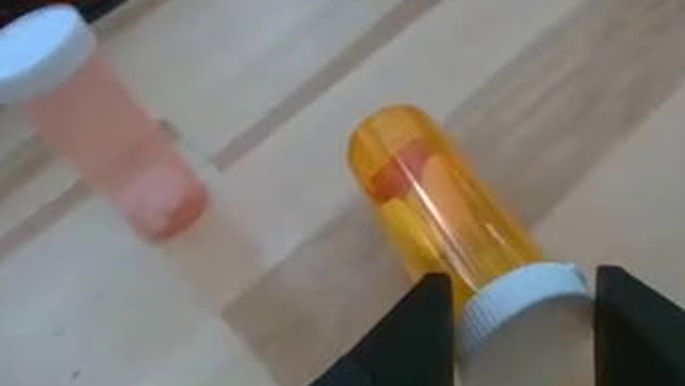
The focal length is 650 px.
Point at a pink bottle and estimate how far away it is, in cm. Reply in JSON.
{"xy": [39, 69], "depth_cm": 14.0}
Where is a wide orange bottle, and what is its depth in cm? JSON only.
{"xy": [521, 294], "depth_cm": 10.1}
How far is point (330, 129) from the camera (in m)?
0.201
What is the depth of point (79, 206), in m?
0.208
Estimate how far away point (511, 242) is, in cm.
12.1
